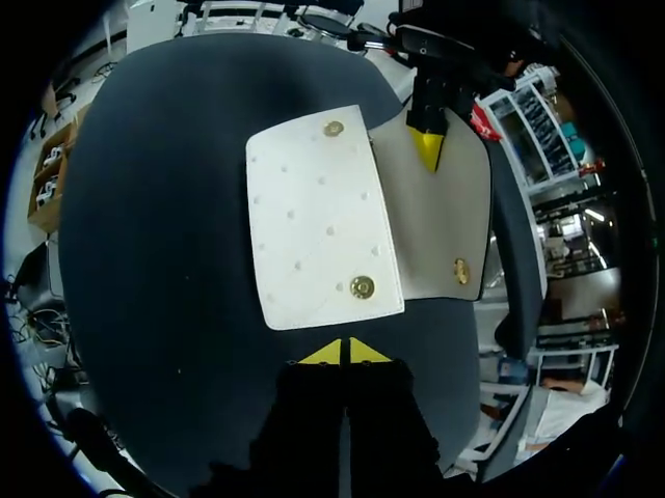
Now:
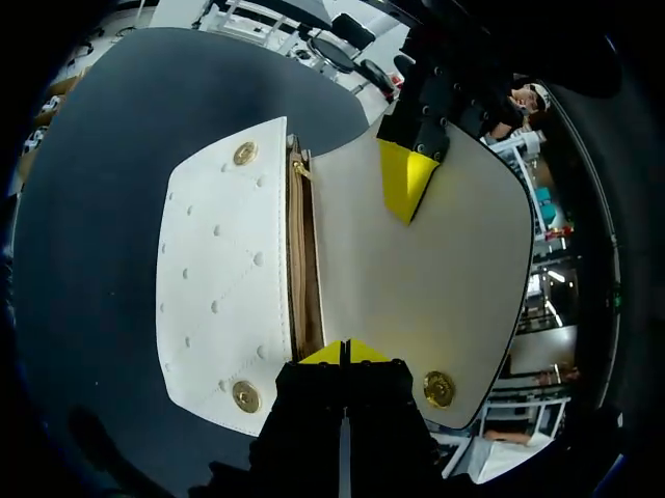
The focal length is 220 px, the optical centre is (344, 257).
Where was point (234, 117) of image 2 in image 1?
[268, 97]
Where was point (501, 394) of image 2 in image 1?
[555, 341]
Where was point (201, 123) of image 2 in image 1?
[239, 108]
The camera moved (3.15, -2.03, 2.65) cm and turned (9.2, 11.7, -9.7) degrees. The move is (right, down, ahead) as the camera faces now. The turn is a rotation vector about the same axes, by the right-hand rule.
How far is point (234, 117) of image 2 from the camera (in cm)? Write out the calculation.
Same point in image 1: (268, 97)
Lens distortion: too large to triangulate
Depth by eye ≈ 24.9 cm
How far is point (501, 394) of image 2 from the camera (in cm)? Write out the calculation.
Same point in image 1: (555, 341)
Lens distortion: too large to triangulate
Depth by eye ≈ 161.6 cm
